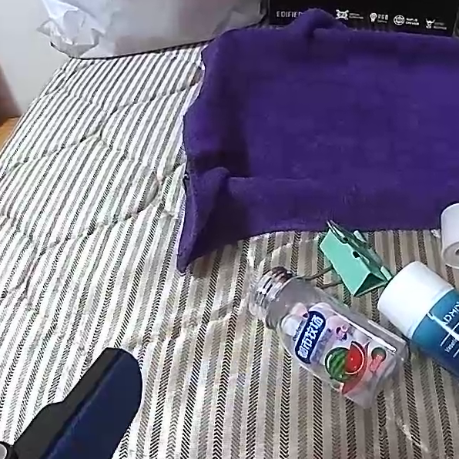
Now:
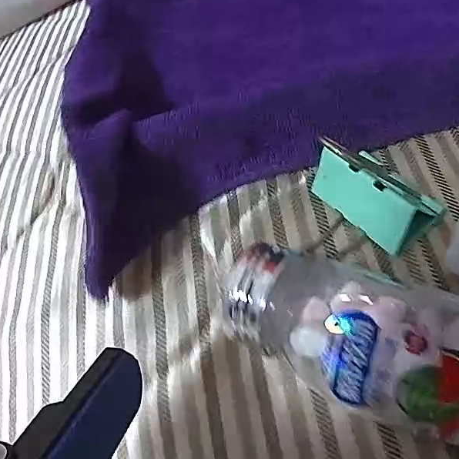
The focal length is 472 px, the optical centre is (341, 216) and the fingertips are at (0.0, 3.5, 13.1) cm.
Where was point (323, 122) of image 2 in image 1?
[338, 209]
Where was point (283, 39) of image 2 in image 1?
[336, 138]
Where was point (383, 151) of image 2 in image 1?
[370, 234]
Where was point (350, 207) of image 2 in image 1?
[337, 262]
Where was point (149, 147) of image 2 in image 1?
[234, 197]
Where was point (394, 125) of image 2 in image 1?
[385, 220]
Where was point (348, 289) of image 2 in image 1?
[321, 304]
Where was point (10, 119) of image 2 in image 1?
[129, 130]
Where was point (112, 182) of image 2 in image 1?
[208, 212]
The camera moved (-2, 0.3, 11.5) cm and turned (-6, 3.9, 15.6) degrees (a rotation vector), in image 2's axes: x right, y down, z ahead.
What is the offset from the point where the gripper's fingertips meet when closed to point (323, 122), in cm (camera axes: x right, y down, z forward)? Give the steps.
In image 1: (338, 209)
Lens distortion: small
Corrected for the turn = (338, 209) rotated by (6, -3.9, -15.6) degrees = (298, 165)
Shift in y = 165 - 122 = 43 px
Pixels from centre = 165 - 216 = -51 px
Depth = (focal length * move down - pixels from centre * move ahead) / shift = (472 * 0.3 - (-51) * 11.5) / 43 = (141.6 - (-586.5)) / 43 = 728.1 / 43 = 16.9 cm
Right of the camera = (x - centre x) * depth / focal length = (323 - 341) * 16.9 / 472 = -0.6 cm
Down from the camera = (y - centre y) * depth / focal length = (122 - 216) * 16.9 / 472 = -3.4 cm
From the fingertips = (right, down, depth) - fingertips = (-0.6, -3.4, 16.9) - (0.0, 3.5, 13.1) = (-0.6, -6.9, 3.8) cm
Between the fingers? no
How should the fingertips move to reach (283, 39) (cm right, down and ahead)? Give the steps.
In image 1: (336, 138)
Lens distortion: too large to triangulate
Depth: about 23.3 cm
Right of the camera: about -3.0 cm
Down from the camera: about -9.2 cm
From the fingertips = (right, down, depth) - fingertips = (-3.0, -9.2, 23.3) - (0.0, 3.5, 13.1) = (-3.0, -12.7, 10.2) cm
Between the fingers? no
